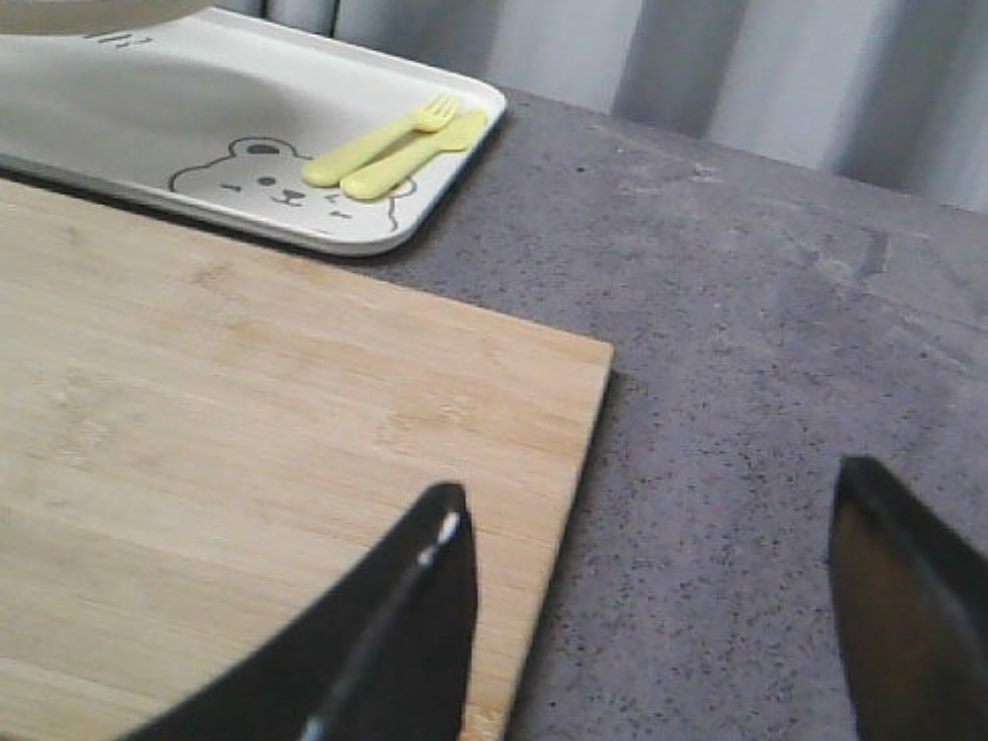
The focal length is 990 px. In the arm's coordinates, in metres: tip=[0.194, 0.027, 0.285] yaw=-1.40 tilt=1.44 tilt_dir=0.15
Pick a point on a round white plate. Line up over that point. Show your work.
Round white plate: at (142, 7)
Going straight down, the gripper lands: below the image
Offset right in the image ≈ -0.218 m
Offset up in the image ≈ 0.359 m
Image right, in the arm's axes = (cos(yaw), sin(yaw)) = (cos(-1.40), sin(-1.40)) = (0.170, -0.985)
Image up, in the arm's axes = (-sin(yaw), cos(yaw)) = (0.985, 0.170)
Move = offset right · image right + offset up · image up = -0.218 · (0.170, -0.985) + 0.359 · (0.985, 0.170) = (0.317, 0.276) m
Target = tip + move = (0.194, 0.027) + (0.317, 0.276) = (0.511, 0.303) m
Distance to move = √(0.317² + 0.276²) = 0.420 m
Lined up before the move (within 0.02 m)? 0.420 ≥ 0.02, so no
